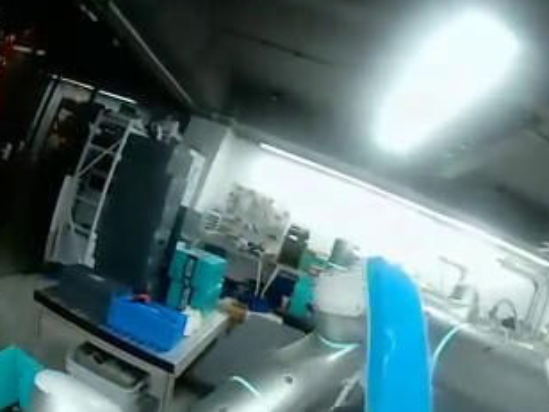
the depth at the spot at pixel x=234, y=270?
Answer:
The spot at pixel x=234, y=270 is at a depth of 5.39 meters.
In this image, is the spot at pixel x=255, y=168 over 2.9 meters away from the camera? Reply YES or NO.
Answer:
YES
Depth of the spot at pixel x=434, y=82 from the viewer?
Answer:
In camera coordinates, the spot at pixel x=434, y=82 has a depth of 2.09 meters.
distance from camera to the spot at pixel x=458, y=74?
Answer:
The depth of the spot at pixel x=458, y=74 is 1.85 meters.
